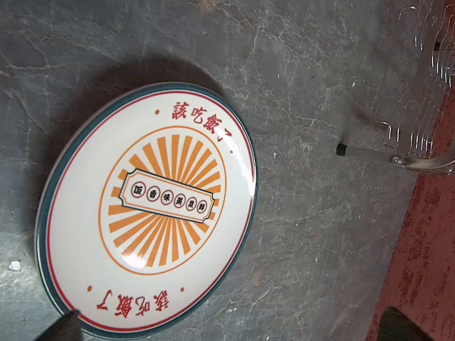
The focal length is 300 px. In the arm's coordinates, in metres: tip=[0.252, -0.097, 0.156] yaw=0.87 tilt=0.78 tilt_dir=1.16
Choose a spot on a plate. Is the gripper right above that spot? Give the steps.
Plate: at (146, 209)
Where the gripper would land: (84, 198)
Gap right in the image ≈ 0.043 m
Gap up in the image ≈ -0.023 m
Image right, in the arm's axes = (cos(yaw), sin(yaw)) = (cos(0.87), sin(0.87)) = (0.645, 0.764)
Image up, in the arm's axes = (-sin(yaw), cos(yaw)) = (-0.764, 0.645)
Move = gap right × image right + gap up × image up = 0.043 × (0.645, 0.764) + (-0.023) × (-0.764, 0.645) = (0.045, 0.018) m
Goal = tip + move = (0.252, -0.097) + (0.045, 0.018) = (0.297, -0.079) m
Distance to move = √(0.045² + 0.018²) = 0.048 m
Lined up (within 0.02 m)? 0.048 ≥ 0.02, so no
